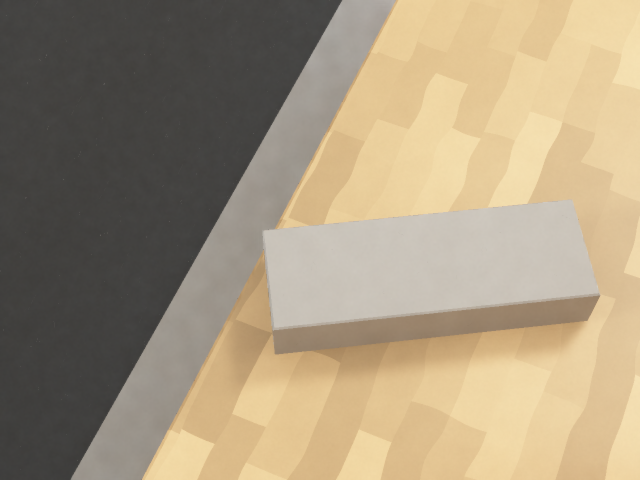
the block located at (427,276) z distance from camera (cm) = 53
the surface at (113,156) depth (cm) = 114
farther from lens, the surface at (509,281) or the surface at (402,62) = surface at (402,62)
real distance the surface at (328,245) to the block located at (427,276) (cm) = 5
